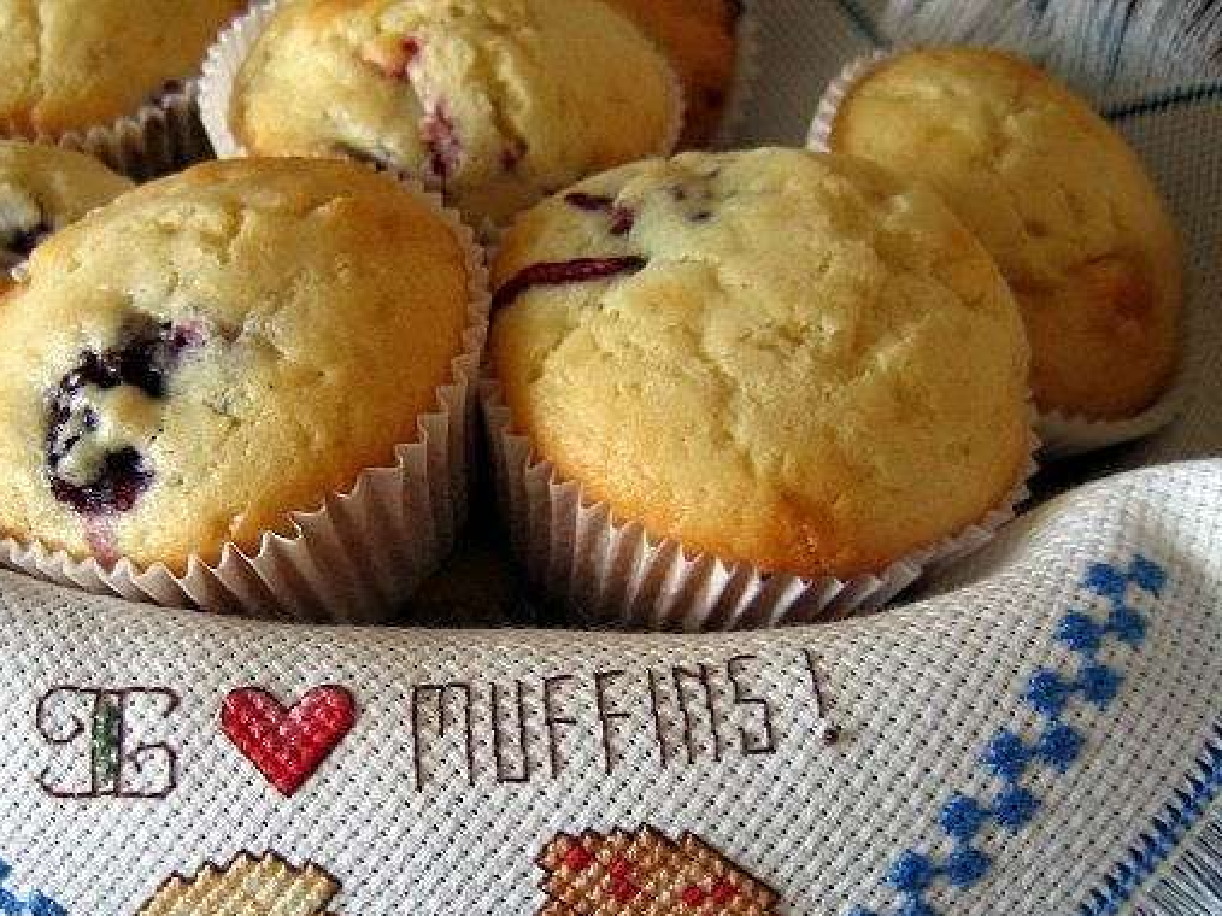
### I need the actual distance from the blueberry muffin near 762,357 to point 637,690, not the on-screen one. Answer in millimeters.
52 mm.

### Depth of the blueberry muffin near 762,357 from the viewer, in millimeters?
294 mm.

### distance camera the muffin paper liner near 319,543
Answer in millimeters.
298 mm.

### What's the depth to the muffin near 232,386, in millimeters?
295 mm.

